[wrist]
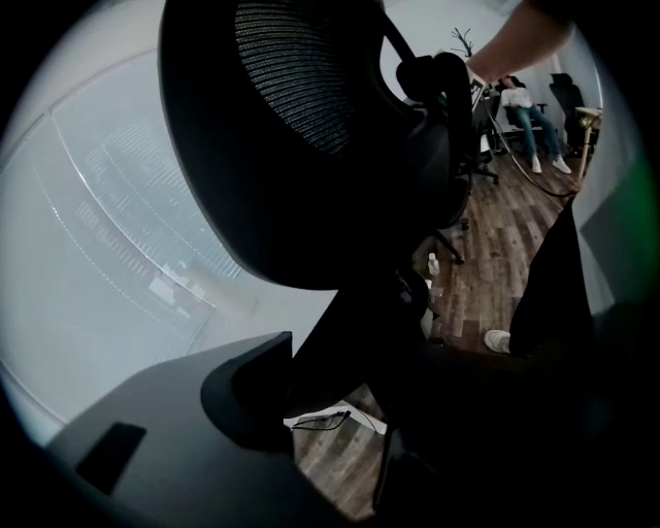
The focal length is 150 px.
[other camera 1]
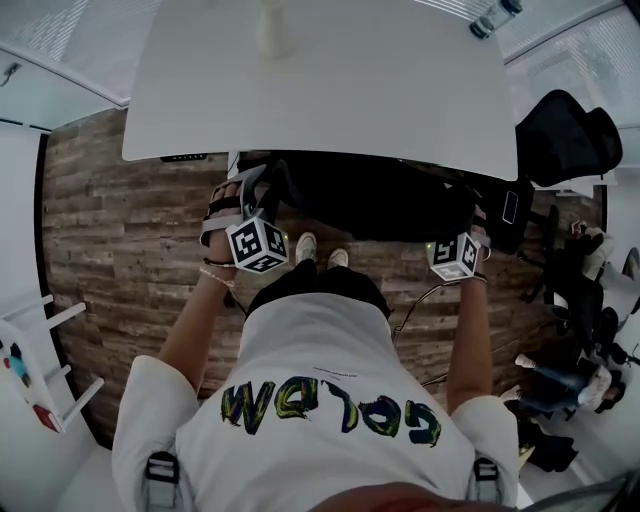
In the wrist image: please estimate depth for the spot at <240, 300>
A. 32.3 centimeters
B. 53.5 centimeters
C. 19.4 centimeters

B

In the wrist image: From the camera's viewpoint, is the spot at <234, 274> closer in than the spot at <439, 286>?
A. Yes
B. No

A

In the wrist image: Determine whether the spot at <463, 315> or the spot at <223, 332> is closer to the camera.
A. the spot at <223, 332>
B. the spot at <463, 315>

A

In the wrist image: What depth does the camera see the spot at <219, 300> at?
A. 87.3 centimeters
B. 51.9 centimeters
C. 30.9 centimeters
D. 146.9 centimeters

B

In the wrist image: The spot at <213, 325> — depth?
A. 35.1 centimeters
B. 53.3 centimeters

B

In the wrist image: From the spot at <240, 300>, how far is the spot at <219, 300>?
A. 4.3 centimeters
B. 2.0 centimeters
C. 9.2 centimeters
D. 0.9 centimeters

C

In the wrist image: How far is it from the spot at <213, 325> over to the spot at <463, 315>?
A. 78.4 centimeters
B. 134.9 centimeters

B

